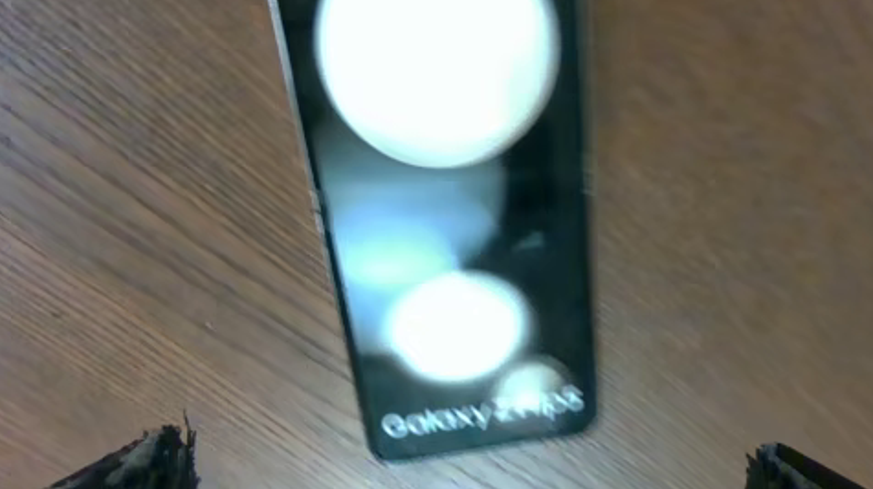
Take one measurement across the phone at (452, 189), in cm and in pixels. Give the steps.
Actual size ≈ 7.0 cm
Opposite edges: (316, 196), (589, 183)
Size in pixels = √((589 − 316)² + (196 − 183)²) = 273 px
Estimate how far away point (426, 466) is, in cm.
19.0
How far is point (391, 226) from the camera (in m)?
0.154
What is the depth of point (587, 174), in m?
0.156
